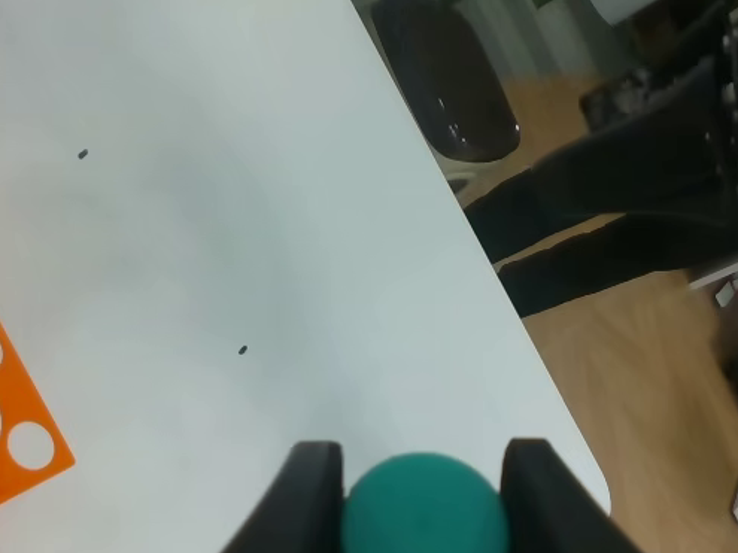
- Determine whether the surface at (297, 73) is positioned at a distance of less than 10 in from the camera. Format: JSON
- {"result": false}
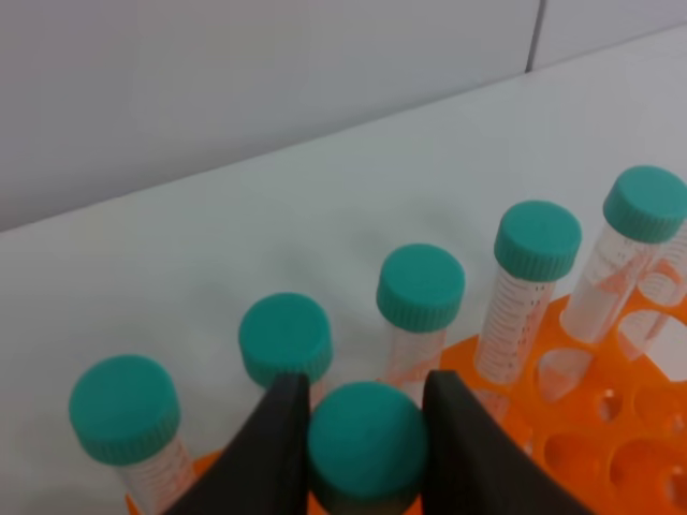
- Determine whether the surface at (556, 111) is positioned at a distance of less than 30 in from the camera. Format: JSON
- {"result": true}
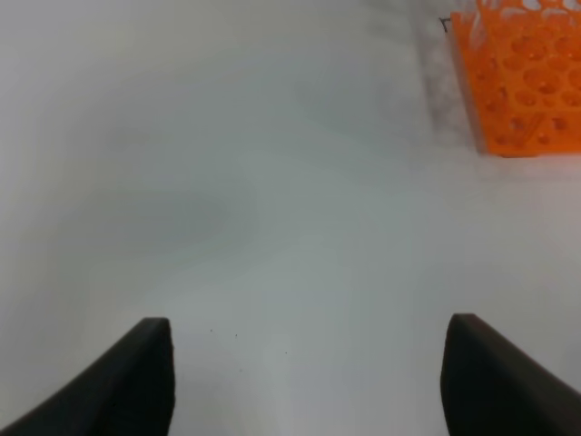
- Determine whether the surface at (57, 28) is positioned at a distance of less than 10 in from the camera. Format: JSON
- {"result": false}
